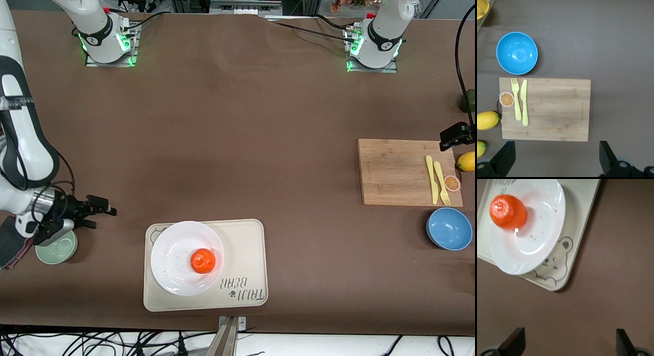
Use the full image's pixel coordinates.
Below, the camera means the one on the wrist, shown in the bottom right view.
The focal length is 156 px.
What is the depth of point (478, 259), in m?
0.457
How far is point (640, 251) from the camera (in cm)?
24.6
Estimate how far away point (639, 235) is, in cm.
24.9
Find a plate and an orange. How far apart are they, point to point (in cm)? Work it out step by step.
Plate: pixel (539, 239), depth ≈ 33.7 cm
Orange: pixel (508, 212), depth ≈ 32.1 cm
Difference in the image plane ≈ 8.1 cm
Depth difference = 33.7 − 32.1 = 1.6 cm
Straight-line distance = √(difference in the image plane² + depth difference²) = √(8.1² + 1.6²) = 8.3 cm
